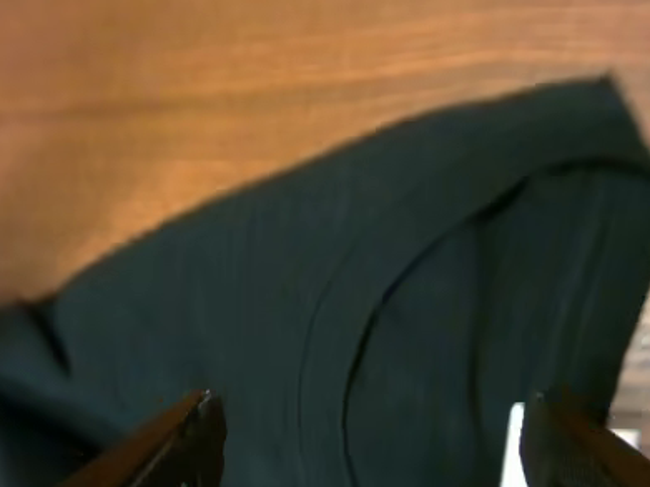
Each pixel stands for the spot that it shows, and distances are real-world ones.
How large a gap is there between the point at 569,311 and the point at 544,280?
0.040ft

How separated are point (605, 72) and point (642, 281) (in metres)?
0.081

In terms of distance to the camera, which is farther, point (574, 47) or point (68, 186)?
point (68, 186)

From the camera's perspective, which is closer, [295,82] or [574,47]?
[574,47]

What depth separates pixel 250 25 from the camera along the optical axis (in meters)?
0.278

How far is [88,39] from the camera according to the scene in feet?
1.092

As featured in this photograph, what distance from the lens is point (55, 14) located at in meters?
0.356

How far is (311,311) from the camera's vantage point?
0.194 meters

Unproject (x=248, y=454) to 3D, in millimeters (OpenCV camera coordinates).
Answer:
(-26, 73, 194)

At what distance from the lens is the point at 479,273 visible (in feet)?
0.570

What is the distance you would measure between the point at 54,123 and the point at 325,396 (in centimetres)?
24.0

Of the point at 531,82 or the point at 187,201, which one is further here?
the point at 187,201

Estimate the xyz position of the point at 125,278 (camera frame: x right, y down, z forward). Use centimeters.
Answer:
(-7.9, 1.4, 22.4)

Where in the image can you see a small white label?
[512,459]

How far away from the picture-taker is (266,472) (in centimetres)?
19.0

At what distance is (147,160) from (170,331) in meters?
0.107

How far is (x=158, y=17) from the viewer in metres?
0.311

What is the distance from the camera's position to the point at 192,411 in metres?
0.085
